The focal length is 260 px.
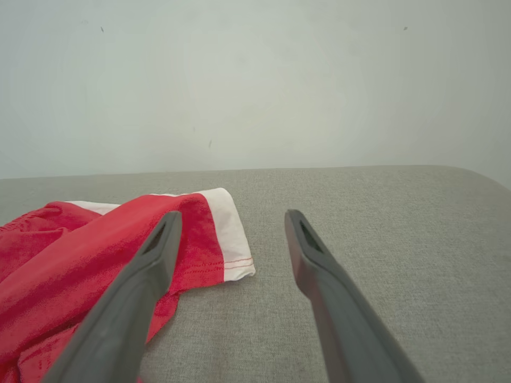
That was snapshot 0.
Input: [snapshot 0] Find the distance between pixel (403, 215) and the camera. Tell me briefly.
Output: Looks like 301 millimetres.
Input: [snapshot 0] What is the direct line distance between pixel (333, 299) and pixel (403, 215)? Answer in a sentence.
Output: The distance is about 272 millimetres.
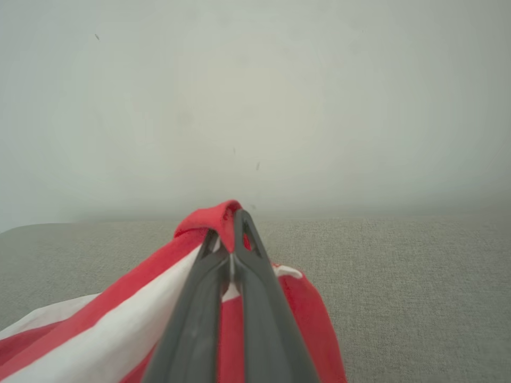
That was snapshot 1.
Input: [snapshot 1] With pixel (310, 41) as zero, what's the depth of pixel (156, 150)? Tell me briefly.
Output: 141 millimetres behind.
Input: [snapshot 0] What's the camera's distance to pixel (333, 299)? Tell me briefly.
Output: About 71 millimetres from the camera.
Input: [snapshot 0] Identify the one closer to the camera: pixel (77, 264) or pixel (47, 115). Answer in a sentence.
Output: That would be pixel (77, 264).
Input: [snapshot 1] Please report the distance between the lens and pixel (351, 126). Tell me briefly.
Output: Looks like 359 millimetres.
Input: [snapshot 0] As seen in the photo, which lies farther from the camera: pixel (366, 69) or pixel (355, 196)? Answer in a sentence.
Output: Pixel (366, 69) is the more distant one.
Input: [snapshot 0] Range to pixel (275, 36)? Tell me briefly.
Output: Somewhere near 499 millimetres.
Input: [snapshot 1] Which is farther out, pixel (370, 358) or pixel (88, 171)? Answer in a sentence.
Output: That's pixel (88, 171).
